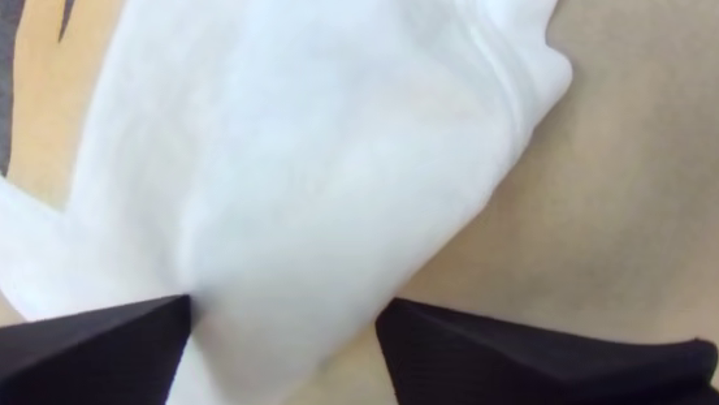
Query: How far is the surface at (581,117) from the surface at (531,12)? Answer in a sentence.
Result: As the crow flies, the surface at (581,117) to the surface at (531,12) is 35 mm.
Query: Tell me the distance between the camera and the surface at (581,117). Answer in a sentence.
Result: From the viewpoint of this photo, the surface at (581,117) is 123 mm away.
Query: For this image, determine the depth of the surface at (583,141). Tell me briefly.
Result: The camera depth at the surface at (583,141) is 125 mm.
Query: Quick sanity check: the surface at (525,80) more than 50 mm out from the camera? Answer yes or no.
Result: yes
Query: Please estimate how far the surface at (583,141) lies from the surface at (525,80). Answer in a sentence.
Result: In the real scene, the surface at (583,141) and the surface at (525,80) are separated by 39 mm, point to point.
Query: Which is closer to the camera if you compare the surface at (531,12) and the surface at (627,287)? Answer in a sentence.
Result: Between the surface at (531,12) and the surface at (627,287), the one more in the foreground is the surface at (531,12).
